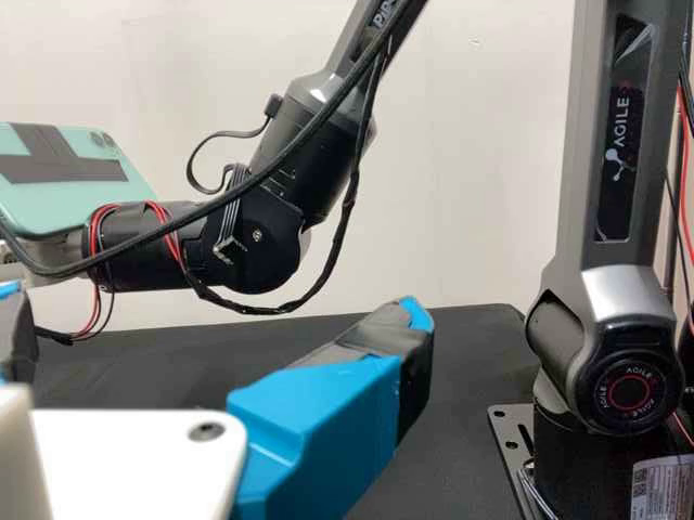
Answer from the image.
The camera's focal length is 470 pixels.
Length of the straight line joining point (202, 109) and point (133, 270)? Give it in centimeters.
About 41.3 cm, straight-line.
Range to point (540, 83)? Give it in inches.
It's 25.1 in away.
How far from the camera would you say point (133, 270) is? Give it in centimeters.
31.2 cm or so.
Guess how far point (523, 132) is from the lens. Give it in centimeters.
65.5 cm, roughly.
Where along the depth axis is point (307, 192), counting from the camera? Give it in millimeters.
Close to 291 mm.
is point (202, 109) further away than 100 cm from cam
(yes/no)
No
